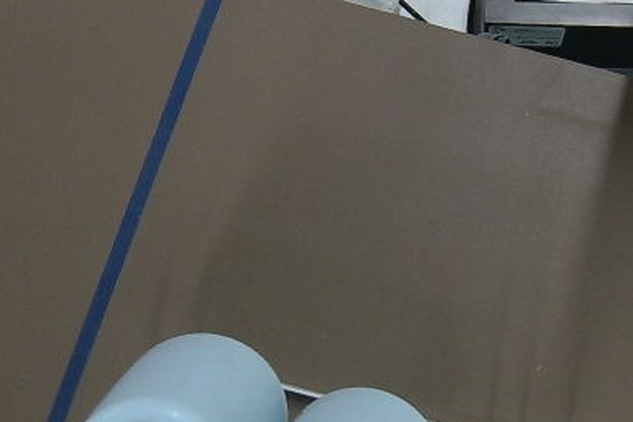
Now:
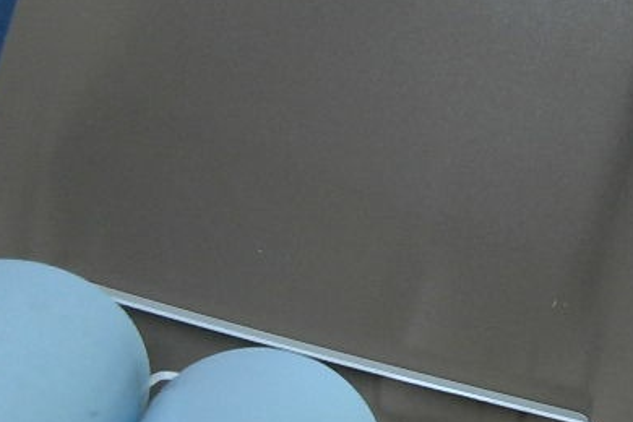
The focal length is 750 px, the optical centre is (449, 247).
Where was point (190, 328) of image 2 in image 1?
hidden
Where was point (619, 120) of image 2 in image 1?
[578, 235]
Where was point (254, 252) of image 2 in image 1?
[320, 335]
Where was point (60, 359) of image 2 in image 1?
[224, 379]
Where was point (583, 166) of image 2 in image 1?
[555, 267]
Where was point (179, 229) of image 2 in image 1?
[267, 320]
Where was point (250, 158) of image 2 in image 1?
[318, 268]
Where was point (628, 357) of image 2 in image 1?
[596, 407]
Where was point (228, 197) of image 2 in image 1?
[302, 296]
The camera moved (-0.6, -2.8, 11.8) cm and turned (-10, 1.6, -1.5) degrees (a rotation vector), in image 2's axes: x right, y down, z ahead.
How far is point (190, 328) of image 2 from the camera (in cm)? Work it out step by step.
Same point in image 1: hidden, so can't triangulate
Estimated depth ≈ 30.5 cm
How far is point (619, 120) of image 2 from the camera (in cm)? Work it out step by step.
Same point in image 1: (578, 235)
Lens distortion: small
Without the rotation = (578, 235) rotated by (10, -1.6, 1.5) degrees = (561, 106)
Parallax in x = 561 - 619 = -58 px
Pixels from centre = 561 - 449 = 112 px
Depth = (focal length · move right - pixels from centre · move ahead) / parallax = (750 · (-0.6) - 112 · 11.8) / (-58) = (-450 - 1321.6) / (-58) = -1771.6 / (-58) = 30.5 cm
